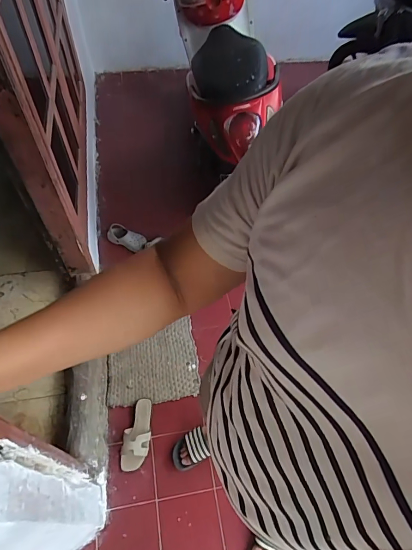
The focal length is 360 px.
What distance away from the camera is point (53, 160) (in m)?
1.258

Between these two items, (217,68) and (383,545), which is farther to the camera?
(217,68)

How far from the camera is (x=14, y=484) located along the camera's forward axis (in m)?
0.643

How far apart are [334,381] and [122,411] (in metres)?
1.279

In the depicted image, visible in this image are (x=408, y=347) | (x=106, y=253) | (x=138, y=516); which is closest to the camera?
(x=408, y=347)

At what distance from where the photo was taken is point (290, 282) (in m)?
0.264

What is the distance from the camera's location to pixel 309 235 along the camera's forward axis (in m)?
0.251

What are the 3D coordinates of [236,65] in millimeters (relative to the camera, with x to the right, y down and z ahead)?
(116, -800, 1387)

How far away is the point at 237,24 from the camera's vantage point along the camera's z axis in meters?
2.042

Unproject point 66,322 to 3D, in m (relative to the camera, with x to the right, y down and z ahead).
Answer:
(-0.131, 0.044, 0.341)

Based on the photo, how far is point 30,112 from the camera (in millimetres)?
1068

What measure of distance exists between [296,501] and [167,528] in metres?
1.119

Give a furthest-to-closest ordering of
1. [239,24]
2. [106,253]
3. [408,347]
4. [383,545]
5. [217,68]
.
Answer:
1. [239,24]
2. [106,253]
3. [217,68]
4. [383,545]
5. [408,347]

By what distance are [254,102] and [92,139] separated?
132.8 centimetres

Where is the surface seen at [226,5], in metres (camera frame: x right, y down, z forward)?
(0.106, -1.417, 1.908)

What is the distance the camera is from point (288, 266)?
0.264 meters

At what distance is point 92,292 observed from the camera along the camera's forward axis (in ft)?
1.194

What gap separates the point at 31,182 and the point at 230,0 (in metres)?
1.535

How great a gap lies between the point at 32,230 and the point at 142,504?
145.1 centimetres

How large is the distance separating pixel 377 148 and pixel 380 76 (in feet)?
0.168

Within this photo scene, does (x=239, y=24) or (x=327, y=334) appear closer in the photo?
(x=327, y=334)

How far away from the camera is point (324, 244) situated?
9.59 inches
